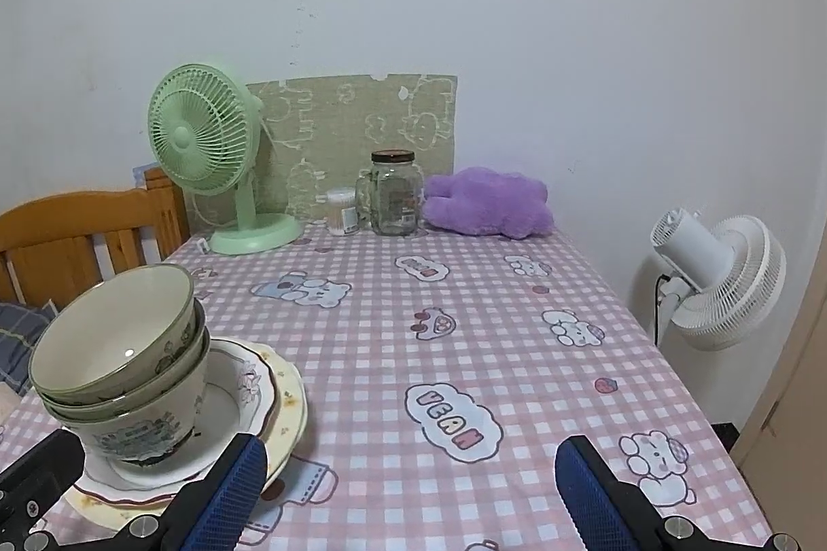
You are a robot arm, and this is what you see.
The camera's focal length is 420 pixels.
Question: how long the purple plush toy in real life
Answer: 8.5 inches

Question: which one is more distant the purple plush toy or the green desk fan located at [203, 117]
Answer: the purple plush toy

Question: Find the real distance, not the image one, between the white fan located at [724, 287] and the purple plush toy located at [475, 200].
Answer: 19.2 inches

Question: The white fan located at [724, 287] is how far from the camera?
Answer: 23.6 inches

